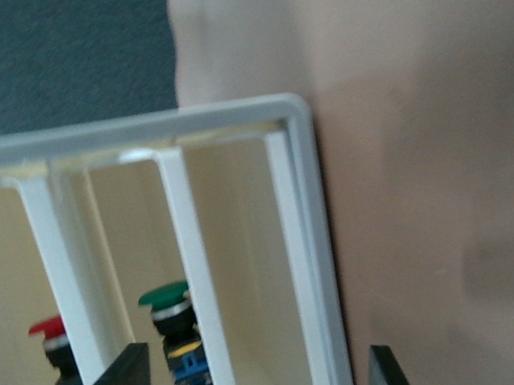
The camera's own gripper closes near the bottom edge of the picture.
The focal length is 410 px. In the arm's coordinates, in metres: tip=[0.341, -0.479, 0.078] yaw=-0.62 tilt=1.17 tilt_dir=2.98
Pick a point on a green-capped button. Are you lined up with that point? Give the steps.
Green-capped button: pixel (165, 296)
Where the gripper would land if lowered straight down: (422, 305)
Gap right in the image ≈ -0.122 m
Gap up in the image ≈ -0.046 m, after correcting for the viewing angle (in raw pixels, the point is above the landing spot)
Image right, in the arm's axes = (cos(yaw), sin(yaw)) = (cos(-0.62), sin(-0.62)) = (0.814, -0.581)
Image up, in the arm's axes = (-sin(yaw), cos(yaw)) = (0.581, 0.814)
Move = gap right * image right + gap up * image up = -0.122 * (0.814, -0.581) + (-0.046) * (0.581, 0.814) = (-0.126, 0.033) m
New position = tip + move = (0.341, -0.479) + (-0.126, 0.033) = (0.215, -0.446) m
Distance to move = sqrt((-0.126)^2 + 0.033^2) = 0.130 m
Lined up (within 0.02 m)? 0.130 >= 0.02, so no
